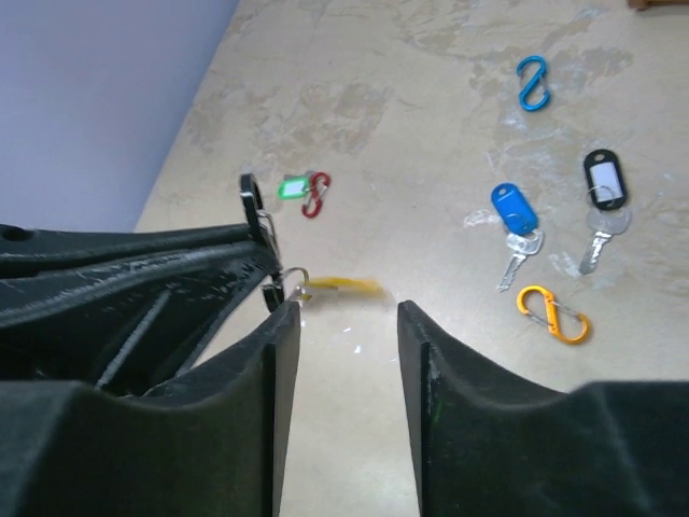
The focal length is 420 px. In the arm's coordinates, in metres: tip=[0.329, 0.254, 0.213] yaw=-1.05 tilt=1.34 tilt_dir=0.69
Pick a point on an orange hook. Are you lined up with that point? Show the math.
Orange hook: pixel (552, 313)
Where the gripper would land if lowered vertically: (509, 373)
Error right in the image ≈ 0.036 m
Error up in the image ≈ 0.036 m
Image right, in the arm's axes = (cos(yaw), sin(yaw)) = (cos(-1.05), sin(-1.05)) = (0.498, -0.867)
Image up, in the arm's axes = (-sin(yaw), cos(yaw)) = (0.867, 0.498)
Move = error right × image right + error up × image up = 0.036 × (0.498, -0.867) + 0.036 × (0.867, 0.498) = (0.049, -0.013) m
Target = tip + move = (0.329, 0.254) + (0.049, -0.013) = (0.378, 0.241) m
Distance to move = √(0.049² + (-0.013)²) = 0.051 m
Lined up (within 0.02 m)? 0.051 ≥ 0.02, so no
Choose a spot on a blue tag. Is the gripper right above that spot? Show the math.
Blue tag: pixel (512, 207)
Where the gripper would land if lowered vertically: (509, 373)
Error right in the image ≈ 0.023 m
Error up in the image ≈ 0.122 m
Image right, in the arm's axes = (cos(yaw), sin(yaw)) = (cos(-1.05), sin(-1.05)) = (0.498, -0.867)
Image up, in the arm's axes = (-sin(yaw), cos(yaw)) = (0.867, 0.498)
Move = error right × image right + error up × image up = 0.023 × (0.498, -0.867) + 0.122 × (0.867, 0.498) = (0.117, 0.041) m
Target = tip + move = (0.329, 0.254) + (0.117, 0.041) = (0.446, 0.295) m
Distance to move = √(0.117² + 0.041²) = 0.124 m
Lined up (within 0.02 m)? 0.124 ≥ 0.02, so no
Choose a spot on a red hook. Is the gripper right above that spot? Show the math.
Red hook: pixel (315, 196)
Where the gripper would land if lowered vertically: (509, 373)
Error right in the image ≈ -0.171 m
Error up in the image ≈ 0.196 m
Image right, in the arm's axes = (cos(yaw), sin(yaw)) = (cos(-1.05), sin(-1.05)) = (0.498, -0.867)
Image up, in the arm's axes = (-sin(yaw), cos(yaw)) = (0.867, 0.498)
Move = error right × image right + error up × image up = -0.171 × (0.498, -0.867) + 0.196 × (0.867, 0.498) = (0.085, 0.246) m
Target = tip + move = (0.329, 0.254) + (0.085, 0.246) = (0.414, 0.500) m
Distance to move = √(0.085² + 0.246²) = 0.260 m
Lined up (within 0.02 m)? 0.260 ≥ 0.02, so no
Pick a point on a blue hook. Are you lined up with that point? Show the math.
Blue hook: pixel (531, 82)
Where the gripper would land if lowered vertically: (509, 373)
Error right in the image ≈ 0.055 m
Error up in the image ≈ 0.227 m
Image right, in the arm's axes = (cos(yaw), sin(yaw)) = (cos(-1.05), sin(-1.05)) = (0.498, -0.867)
Image up, in the arm's axes = (-sin(yaw), cos(yaw)) = (0.867, 0.498)
Move = error right × image right + error up × image up = 0.055 × (0.498, -0.867) + 0.227 × (0.867, 0.498) = (0.224, 0.065) m
Target = tip + move = (0.329, 0.254) + (0.224, 0.065) = (0.553, 0.319) m
Distance to move = √(0.224² + 0.065²) = 0.233 m
Lined up (within 0.02 m)? 0.233 ≥ 0.02, so no
